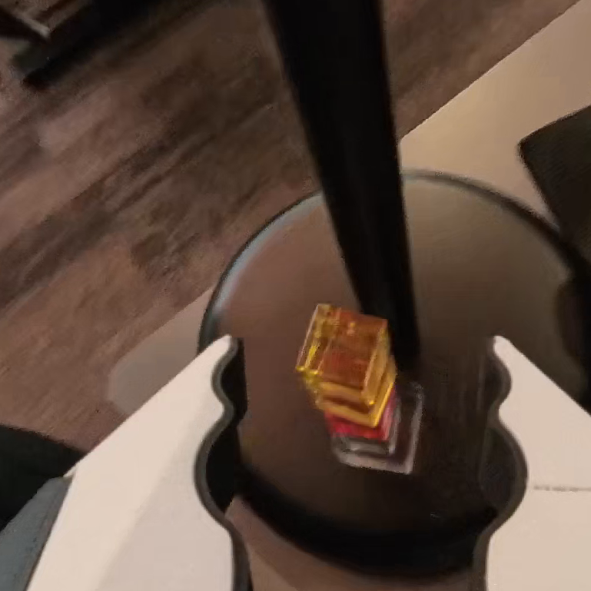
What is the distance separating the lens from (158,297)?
49.47 inches

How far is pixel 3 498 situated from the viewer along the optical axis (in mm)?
361

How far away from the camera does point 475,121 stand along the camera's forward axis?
43.7 centimetres

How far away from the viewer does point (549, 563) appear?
70 millimetres

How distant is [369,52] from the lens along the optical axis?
0.531 feet
